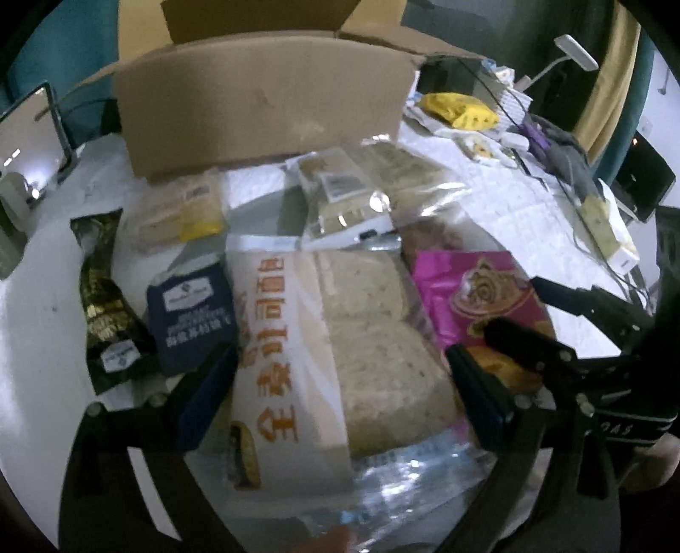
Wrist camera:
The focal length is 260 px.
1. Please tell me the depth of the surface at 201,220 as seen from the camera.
Its depth is about 16 cm.
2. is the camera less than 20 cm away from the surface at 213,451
yep
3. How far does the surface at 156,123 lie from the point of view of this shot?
I'd estimate 14 cm.
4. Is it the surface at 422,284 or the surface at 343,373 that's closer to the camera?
Going with the surface at 343,373.
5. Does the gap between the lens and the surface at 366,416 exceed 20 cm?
nope
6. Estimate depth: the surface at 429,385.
It's about 9 cm away.
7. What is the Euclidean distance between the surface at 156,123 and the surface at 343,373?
roughly 22 cm
